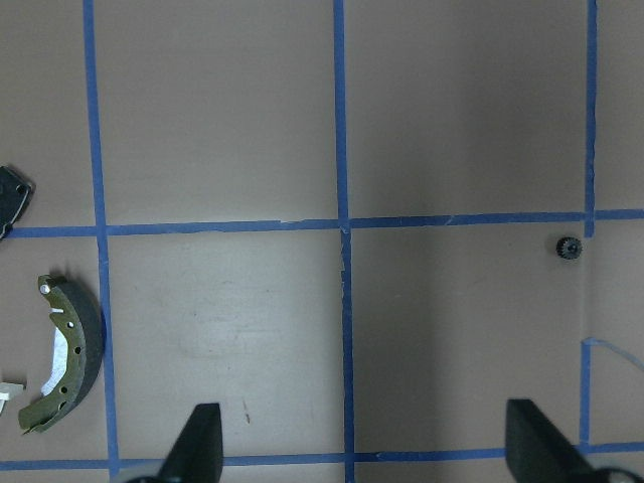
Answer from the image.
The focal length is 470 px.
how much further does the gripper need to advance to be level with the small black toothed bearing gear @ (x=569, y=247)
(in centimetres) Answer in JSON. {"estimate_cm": 30.6}
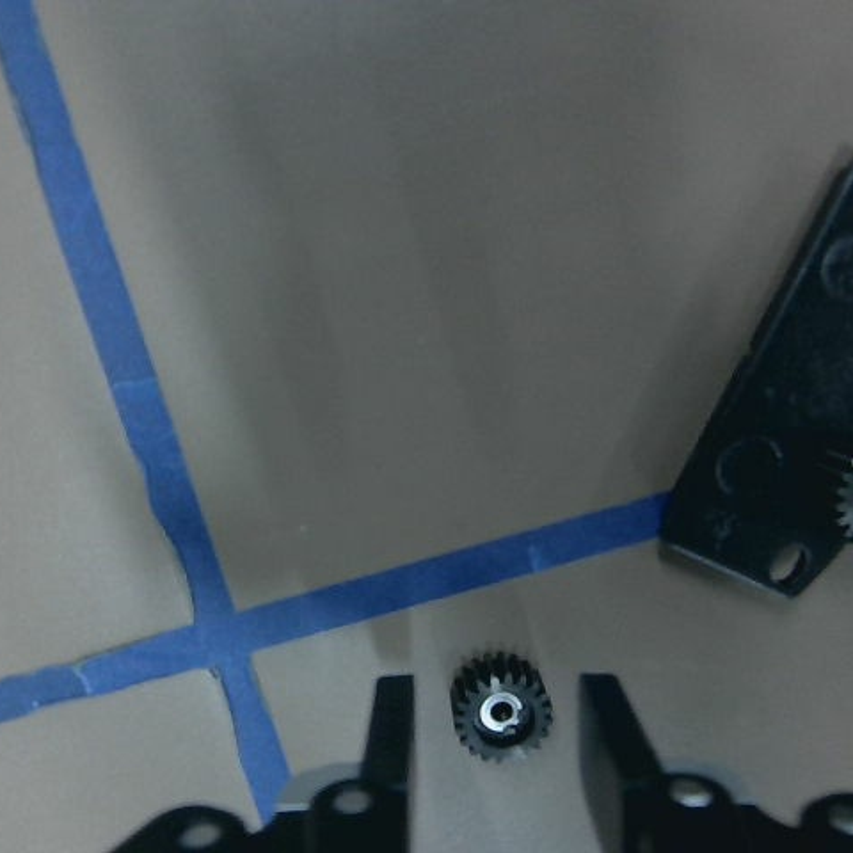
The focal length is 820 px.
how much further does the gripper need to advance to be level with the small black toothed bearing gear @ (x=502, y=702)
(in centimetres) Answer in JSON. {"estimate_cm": 3.0}
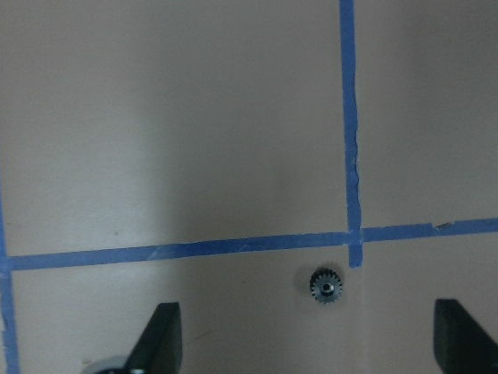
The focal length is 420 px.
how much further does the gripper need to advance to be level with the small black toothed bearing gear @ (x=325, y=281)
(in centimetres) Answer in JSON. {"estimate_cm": 12.0}
